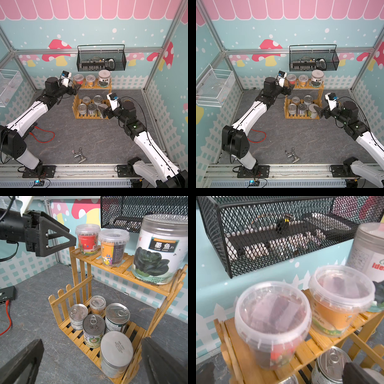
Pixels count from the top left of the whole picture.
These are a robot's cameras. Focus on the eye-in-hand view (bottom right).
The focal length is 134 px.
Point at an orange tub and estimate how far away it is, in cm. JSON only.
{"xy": [339, 299], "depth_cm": 13.1}
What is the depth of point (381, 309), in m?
0.20
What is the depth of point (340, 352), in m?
0.31
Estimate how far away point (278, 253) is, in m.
0.22
